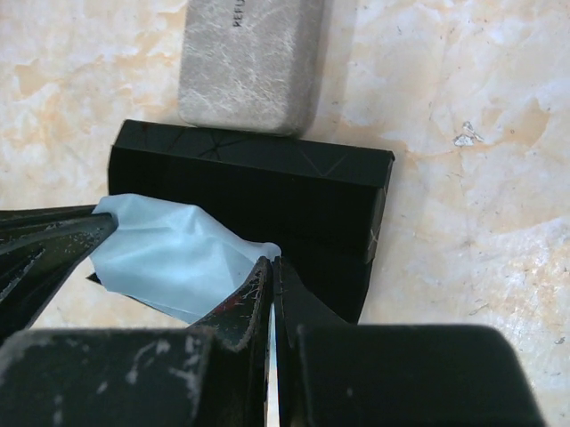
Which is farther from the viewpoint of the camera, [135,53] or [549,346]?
[135,53]

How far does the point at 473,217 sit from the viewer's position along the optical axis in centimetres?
16.7

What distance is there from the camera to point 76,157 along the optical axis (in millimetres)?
265

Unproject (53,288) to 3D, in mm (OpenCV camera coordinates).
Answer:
(-114, 36, 171)

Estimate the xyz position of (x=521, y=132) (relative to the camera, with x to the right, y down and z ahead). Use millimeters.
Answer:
(108, -38, 158)

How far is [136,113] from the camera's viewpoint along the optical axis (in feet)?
0.790

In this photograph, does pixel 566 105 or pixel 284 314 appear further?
pixel 566 105

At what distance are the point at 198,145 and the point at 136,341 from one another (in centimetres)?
16.5

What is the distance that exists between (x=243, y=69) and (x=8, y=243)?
129 millimetres

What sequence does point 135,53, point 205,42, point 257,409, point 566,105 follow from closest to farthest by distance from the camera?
1. point 257,409
2. point 566,105
3. point 205,42
4. point 135,53

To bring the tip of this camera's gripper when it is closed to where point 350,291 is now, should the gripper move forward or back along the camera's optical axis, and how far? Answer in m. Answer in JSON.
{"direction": "forward", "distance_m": 0.030}

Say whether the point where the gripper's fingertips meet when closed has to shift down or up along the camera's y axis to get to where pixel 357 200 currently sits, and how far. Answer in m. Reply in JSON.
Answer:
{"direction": "up", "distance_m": 0.027}

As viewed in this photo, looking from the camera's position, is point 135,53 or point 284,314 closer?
point 284,314

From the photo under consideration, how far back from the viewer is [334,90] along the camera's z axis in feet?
0.620

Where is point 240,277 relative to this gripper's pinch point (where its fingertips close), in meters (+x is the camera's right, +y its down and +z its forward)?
(-0.018, 0.009, 0.020)

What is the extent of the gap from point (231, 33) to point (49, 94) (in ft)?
0.619

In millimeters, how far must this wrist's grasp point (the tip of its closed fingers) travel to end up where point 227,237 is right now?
35

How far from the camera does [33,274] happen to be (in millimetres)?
160

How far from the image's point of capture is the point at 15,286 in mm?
155

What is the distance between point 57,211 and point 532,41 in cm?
23.4

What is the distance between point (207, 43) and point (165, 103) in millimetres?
68

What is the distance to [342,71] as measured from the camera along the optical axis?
18.7 cm

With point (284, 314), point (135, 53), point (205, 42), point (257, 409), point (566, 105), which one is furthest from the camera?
point (135, 53)

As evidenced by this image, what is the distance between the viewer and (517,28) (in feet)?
0.515

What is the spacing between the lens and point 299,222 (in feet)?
0.597

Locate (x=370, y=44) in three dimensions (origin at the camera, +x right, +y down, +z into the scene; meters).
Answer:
(0.044, -0.090, 0.181)

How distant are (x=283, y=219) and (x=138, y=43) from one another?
16.6 centimetres
